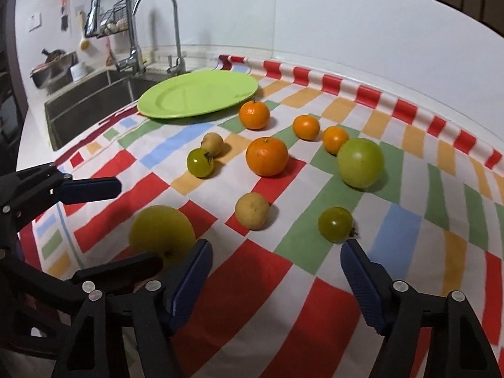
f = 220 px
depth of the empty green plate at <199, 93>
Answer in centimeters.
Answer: I'd estimate 36.2 cm.
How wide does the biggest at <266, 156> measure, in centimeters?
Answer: About 4.3 cm.
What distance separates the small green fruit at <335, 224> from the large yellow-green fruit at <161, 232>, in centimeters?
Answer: It comes to 12.3 cm.
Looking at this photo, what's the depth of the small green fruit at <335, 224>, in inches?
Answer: Around 6.3 in.
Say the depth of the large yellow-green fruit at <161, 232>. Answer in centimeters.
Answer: It's about 12.2 cm away.
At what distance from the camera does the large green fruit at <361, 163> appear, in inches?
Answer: About 7.5 in from the camera.
